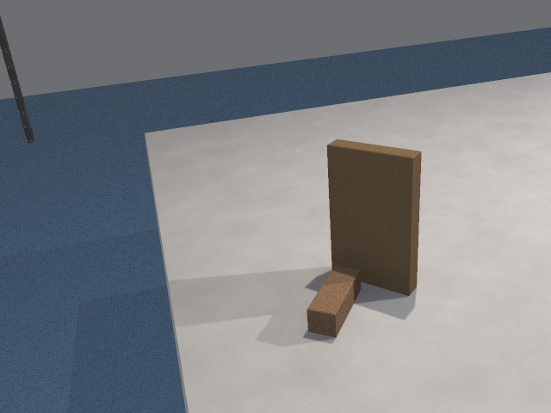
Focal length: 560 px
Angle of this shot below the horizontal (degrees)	25
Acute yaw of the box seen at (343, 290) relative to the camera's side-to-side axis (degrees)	66
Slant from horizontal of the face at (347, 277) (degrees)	0
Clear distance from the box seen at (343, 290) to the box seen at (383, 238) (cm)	1.3
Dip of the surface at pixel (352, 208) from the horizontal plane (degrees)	90
